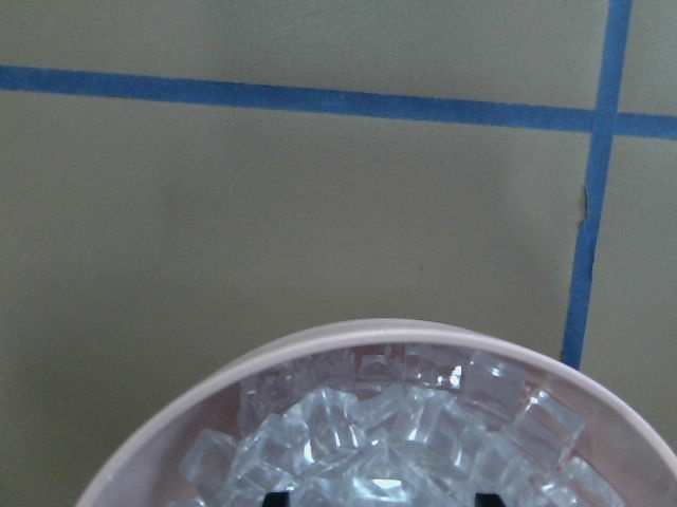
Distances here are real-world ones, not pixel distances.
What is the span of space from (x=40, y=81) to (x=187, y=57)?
2.47 inches

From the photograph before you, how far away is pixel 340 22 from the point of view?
0.680 ft

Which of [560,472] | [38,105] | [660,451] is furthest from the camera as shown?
[38,105]

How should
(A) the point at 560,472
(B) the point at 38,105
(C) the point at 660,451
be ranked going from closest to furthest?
(C) the point at 660,451, (A) the point at 560,472, (B) the point at 38,105

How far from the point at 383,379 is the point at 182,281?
0.334ft

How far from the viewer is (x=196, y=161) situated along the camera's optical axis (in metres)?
0.213

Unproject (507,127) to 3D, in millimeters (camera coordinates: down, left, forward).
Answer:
(-55, -74, 217)

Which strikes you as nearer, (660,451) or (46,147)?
(660,451)

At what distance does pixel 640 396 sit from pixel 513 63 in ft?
0.562

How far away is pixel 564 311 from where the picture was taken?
23.0cm

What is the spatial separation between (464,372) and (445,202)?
0.261ft

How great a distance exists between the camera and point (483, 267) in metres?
0.226

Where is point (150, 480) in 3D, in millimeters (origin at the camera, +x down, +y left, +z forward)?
(84, 70, 180)

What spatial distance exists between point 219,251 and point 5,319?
0.331 ft

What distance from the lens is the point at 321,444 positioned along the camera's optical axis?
173 millimetres

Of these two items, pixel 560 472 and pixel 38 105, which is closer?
pixel 560 472

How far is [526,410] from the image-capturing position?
6.92 inches

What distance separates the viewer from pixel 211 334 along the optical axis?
224mm

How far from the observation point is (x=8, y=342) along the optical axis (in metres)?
0.221

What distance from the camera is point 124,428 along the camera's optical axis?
22.9cm

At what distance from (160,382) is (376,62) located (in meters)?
0.174

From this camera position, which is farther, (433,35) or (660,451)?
(433,35)

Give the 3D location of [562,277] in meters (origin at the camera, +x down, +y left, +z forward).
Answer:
(0.012, -0.104, 0.228)
